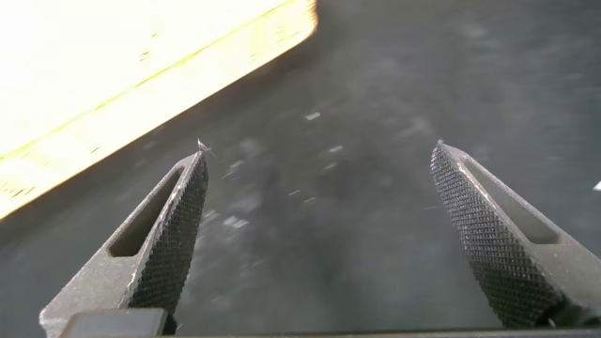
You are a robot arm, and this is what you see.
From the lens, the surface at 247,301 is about 0.229 metres away.
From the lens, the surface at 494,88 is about 0.284 metres away.
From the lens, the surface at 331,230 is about 0.245 metres away.
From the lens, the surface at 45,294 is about 0.229 metres away.
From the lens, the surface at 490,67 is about 0.291 metres away.
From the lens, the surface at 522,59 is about 0.294 metres away.
